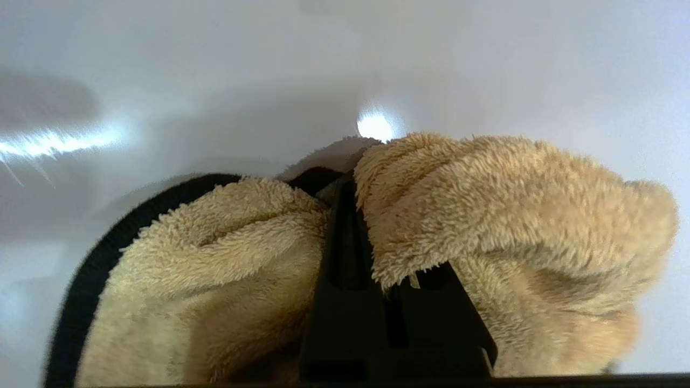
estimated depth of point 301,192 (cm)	13.0
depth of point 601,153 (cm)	17.0
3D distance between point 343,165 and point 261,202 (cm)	4.0
